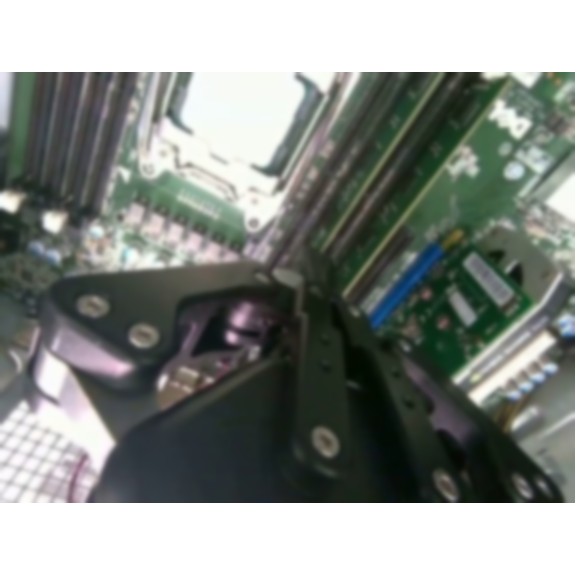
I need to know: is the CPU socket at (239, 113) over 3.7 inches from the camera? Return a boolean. true
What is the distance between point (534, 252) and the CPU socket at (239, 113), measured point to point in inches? about 5.0 inches
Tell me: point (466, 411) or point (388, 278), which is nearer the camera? point (466, 411)
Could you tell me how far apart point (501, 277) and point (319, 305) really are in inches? about 2.9 inches
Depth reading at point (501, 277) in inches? about 5.3 inches
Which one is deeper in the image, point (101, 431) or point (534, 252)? point (534, 252)
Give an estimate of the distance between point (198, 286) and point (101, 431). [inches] about 1.7 inches
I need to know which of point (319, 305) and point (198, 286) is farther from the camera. point (319, 305)
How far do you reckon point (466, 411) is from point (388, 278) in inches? about 4.0 inches
